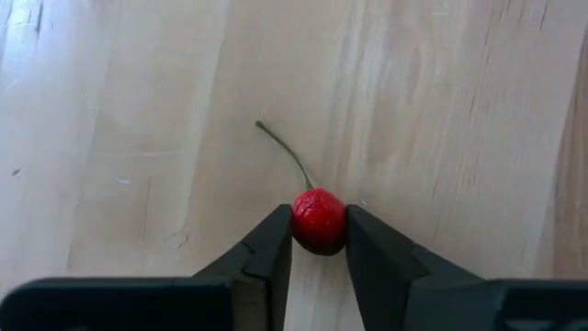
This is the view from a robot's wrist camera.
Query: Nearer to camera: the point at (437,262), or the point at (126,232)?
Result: The point at (437,262)
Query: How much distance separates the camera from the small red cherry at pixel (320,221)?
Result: 9.0 cm
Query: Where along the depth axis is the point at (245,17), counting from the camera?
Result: 9.3 cm
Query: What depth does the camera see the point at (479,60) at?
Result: 9.2 cm
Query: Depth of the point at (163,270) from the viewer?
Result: 9.6 cm
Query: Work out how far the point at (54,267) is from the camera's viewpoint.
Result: 9.7 cm
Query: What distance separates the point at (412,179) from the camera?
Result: 9.3 cm
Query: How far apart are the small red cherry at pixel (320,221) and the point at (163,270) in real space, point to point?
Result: 5.3 cm
